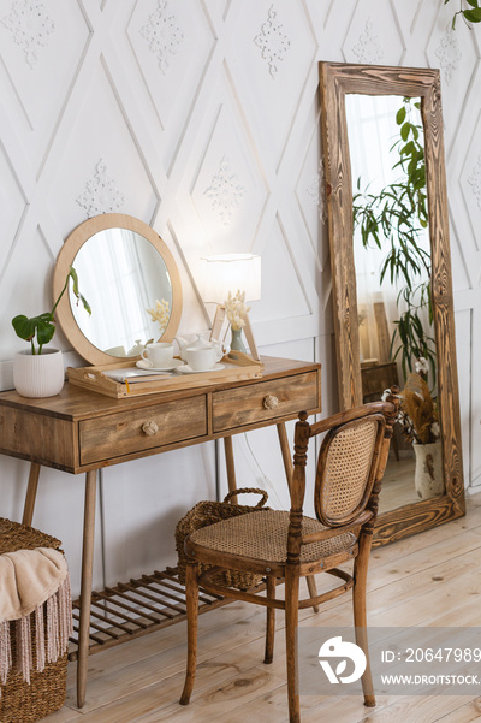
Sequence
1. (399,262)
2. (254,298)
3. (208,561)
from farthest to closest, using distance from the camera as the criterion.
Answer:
(399,262) → (254,298) → (208,561)

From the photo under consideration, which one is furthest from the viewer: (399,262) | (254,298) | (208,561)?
(399,262)

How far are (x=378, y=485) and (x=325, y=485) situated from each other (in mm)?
293

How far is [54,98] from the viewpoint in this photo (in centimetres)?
283

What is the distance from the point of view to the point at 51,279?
114 inches

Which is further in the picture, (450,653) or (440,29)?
(440,29)

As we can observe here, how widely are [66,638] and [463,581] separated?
1.58m

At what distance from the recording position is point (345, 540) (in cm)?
263

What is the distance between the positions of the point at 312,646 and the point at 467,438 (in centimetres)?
180

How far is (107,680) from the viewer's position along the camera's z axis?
282 centimetres

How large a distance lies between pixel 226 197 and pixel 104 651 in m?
1.57

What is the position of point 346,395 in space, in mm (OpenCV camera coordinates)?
(418, 132, 3730)

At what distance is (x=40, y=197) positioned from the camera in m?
2.82

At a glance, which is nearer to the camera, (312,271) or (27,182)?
(27,182)

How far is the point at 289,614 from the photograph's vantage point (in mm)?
2441

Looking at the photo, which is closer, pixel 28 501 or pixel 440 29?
pixel 28 501

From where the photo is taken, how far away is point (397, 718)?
2575mm

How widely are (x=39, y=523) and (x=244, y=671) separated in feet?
2.52

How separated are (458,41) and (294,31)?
1072 mm

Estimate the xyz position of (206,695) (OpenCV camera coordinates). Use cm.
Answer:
(-10, 94, 270)

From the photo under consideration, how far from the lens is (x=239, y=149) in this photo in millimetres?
3373

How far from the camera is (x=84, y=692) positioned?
266cm

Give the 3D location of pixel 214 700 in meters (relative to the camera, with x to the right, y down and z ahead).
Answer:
(-0.07, 0.95, 2.67)
